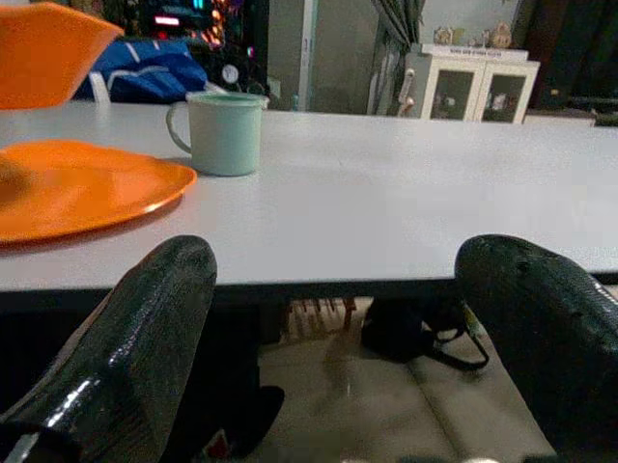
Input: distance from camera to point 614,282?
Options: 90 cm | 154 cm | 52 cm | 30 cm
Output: 30 cm
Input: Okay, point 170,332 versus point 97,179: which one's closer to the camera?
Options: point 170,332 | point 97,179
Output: point 170,332
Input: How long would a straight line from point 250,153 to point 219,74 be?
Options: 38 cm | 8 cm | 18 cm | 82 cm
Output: 82 cm
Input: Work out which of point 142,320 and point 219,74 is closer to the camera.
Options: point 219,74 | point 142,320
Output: point 142,320
